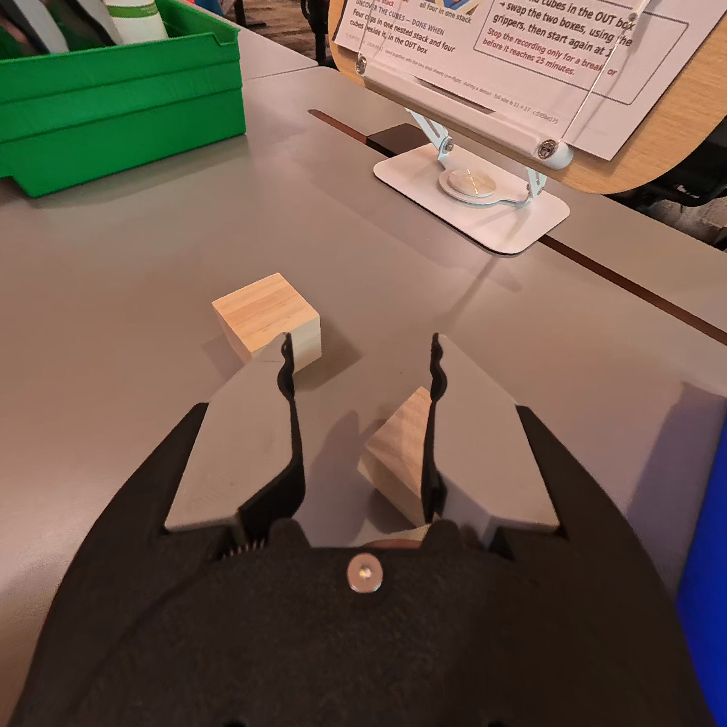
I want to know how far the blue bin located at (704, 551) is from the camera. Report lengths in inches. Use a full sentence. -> The camera sees the blue bin located at (704, 551) at a depth of 7.1 in.
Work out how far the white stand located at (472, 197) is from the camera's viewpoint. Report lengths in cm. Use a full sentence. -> The depth of the white stand located at (472, 197) is 37.8 cm.
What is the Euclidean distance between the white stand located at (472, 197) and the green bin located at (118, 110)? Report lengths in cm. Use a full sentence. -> The distance of the white stand located at (472, 197) from the green bin located at (118, 110) is about 39.7 cm.
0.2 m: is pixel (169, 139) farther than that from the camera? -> Yep
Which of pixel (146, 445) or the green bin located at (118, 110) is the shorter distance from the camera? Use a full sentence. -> Pixel (146, 445) and the green bin located at (118, 110) differ in depth, and the closer of them is pixel (146, 445).
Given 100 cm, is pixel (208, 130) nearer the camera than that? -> Yep
